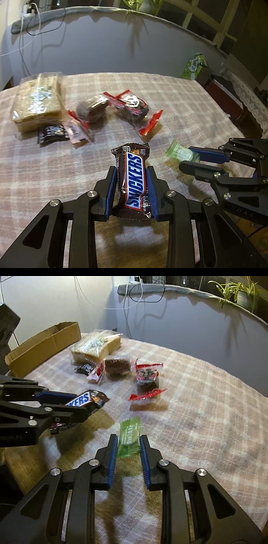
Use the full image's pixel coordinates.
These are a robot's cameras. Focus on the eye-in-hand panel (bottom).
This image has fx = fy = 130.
In the comparison between the open cardboard box at (43, 346) and the green candy sachet at (129, 438), the closer to the camera is the green candy sachet.
Along the camera's viewing axis, point (69, 482) is 6.1 cm out.
The depth of point (107, 378) is 22.0 cm.
